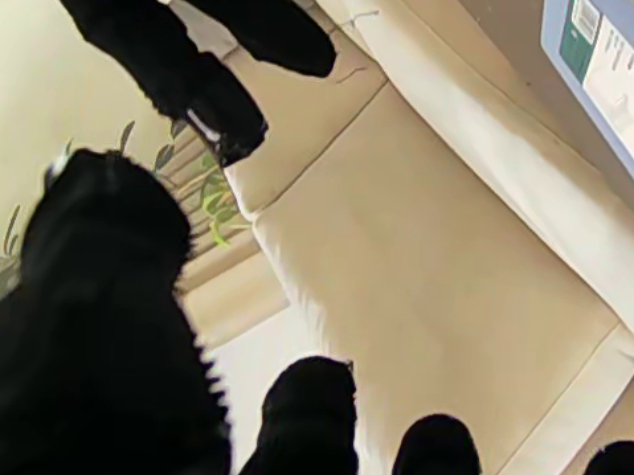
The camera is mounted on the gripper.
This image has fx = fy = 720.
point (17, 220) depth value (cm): 94
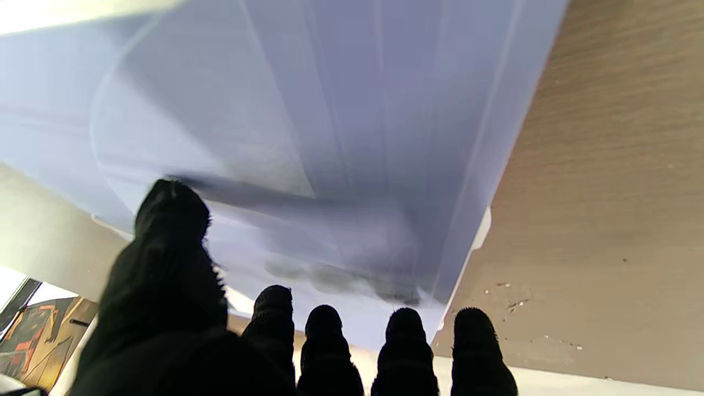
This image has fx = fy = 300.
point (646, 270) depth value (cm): 16
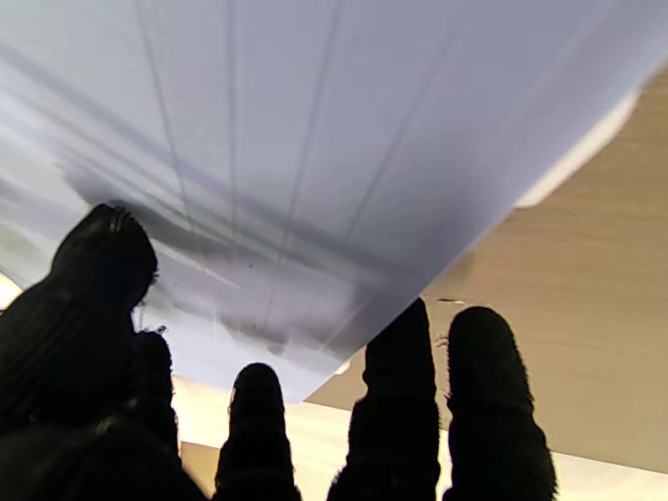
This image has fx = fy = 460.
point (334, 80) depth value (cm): 6
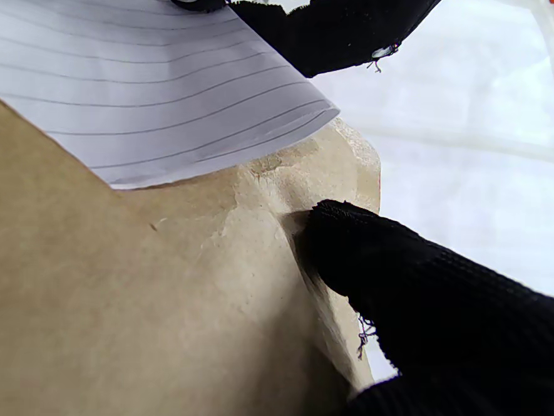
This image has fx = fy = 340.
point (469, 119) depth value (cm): 71
